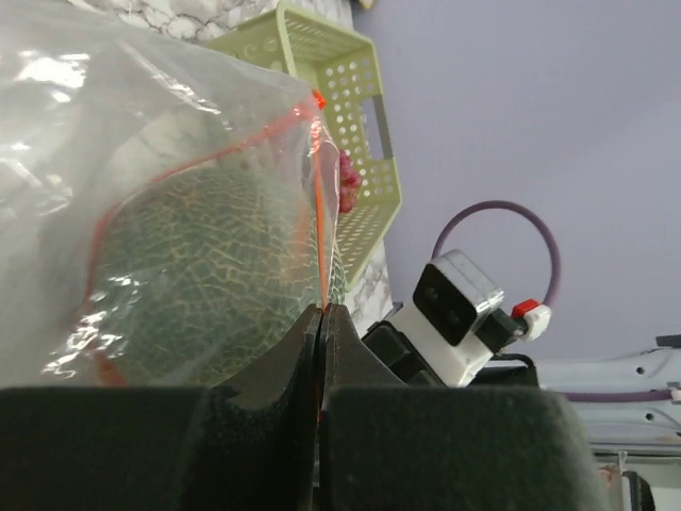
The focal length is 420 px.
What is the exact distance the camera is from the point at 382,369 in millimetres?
87

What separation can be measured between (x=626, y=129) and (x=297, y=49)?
1.921 ft

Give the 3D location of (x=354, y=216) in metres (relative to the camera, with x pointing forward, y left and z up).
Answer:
(0.527, -0.013, 0.056)

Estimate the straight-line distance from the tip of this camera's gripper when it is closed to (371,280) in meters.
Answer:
0.552

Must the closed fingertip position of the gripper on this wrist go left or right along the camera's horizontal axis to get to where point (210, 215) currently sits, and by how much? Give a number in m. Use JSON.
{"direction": "left", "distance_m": 0.046}

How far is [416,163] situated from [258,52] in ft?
1.833

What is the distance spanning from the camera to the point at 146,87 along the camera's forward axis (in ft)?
0.679

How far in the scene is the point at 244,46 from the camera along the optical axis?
10.98 inches

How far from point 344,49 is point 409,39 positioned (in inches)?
14.19

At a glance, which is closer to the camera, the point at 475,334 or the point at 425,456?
the point at 425,456

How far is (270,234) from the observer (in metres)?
0.159

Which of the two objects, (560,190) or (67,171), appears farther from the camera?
(560,190)

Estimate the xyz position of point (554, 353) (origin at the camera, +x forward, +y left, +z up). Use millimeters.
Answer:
(772, -392, -173)

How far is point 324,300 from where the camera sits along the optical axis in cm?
14.6

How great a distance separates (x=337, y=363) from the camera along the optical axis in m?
0.090

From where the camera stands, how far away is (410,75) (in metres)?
0.784

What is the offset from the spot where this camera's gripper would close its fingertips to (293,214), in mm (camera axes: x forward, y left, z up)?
(13, 13, 37)

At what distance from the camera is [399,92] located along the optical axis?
79.2 centimetres

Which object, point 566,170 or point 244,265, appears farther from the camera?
point 566,170

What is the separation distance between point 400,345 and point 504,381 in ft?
0.332

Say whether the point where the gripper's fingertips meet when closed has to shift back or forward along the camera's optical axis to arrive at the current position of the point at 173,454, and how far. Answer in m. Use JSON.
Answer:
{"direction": "back", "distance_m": 0.119}

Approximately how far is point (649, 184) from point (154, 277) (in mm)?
795

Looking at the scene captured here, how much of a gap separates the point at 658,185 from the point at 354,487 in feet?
2.769

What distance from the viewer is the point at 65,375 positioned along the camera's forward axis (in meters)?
0.169

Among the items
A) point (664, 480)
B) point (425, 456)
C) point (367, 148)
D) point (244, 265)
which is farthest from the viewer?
point (664, 480)

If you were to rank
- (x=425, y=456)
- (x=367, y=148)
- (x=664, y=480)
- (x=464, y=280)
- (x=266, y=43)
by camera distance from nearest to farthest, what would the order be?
(x=425, y=456) < (x=464, y=280) < (x=266, y=43) < (x=367, y=148) < (x=664, y=480)

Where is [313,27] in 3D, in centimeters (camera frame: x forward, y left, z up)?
(33.8, 2.5, 19.1)
